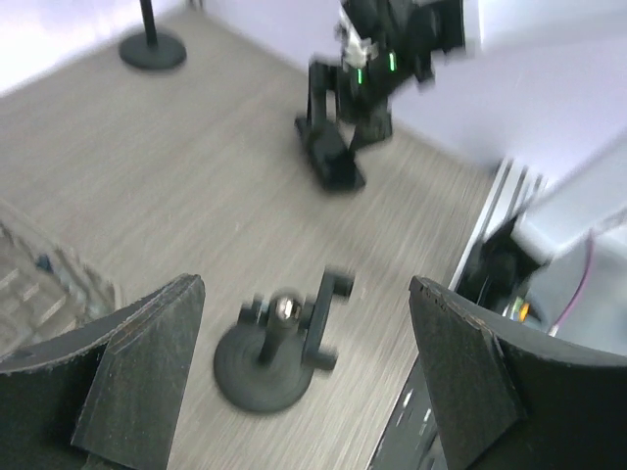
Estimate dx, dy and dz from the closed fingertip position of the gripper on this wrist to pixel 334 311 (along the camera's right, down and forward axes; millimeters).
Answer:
(29, 77, 339)

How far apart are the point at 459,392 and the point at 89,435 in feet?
0.280

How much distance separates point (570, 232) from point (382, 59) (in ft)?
0.895

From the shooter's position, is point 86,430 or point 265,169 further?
point 265,169

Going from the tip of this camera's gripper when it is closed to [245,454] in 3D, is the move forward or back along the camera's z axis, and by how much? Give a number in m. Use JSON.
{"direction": "forward", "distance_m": 0.235}

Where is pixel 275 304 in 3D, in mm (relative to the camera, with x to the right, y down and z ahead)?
(-29, 50, 289)

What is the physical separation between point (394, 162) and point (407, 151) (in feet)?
0.139

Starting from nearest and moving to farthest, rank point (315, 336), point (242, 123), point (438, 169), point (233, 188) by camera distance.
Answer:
point (315, 336) < point (233, 188) < point (242, 123) < point (438, 169)

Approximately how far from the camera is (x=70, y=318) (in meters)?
0.411

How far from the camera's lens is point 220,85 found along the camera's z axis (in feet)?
2.206

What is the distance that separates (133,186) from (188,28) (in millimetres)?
400

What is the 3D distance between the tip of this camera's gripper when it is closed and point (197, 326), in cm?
4.3

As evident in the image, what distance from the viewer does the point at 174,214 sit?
0.515 meters

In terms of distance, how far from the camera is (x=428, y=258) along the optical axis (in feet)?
1.850

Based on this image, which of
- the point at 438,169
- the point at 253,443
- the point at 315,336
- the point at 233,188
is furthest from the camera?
the point at 438,169

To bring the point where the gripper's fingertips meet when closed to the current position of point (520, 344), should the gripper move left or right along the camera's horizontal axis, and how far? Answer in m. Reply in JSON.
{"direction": "right", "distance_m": 0.046}

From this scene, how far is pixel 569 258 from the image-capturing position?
620mm

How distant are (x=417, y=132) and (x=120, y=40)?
22.82 inches

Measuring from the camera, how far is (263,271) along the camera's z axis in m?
0.497

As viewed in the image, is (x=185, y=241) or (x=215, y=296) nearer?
(x=215, y=296)

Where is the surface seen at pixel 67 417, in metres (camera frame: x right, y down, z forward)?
(-0.042, 0.031, 0.065)

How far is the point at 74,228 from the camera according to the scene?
0.475m

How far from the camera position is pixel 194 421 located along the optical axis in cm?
39.0

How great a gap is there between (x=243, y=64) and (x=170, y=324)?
704mm

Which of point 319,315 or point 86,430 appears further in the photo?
point 319,315

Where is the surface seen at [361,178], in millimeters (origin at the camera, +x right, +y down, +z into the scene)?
(73, -90, 592)

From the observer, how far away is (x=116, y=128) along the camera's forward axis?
573 millimetres
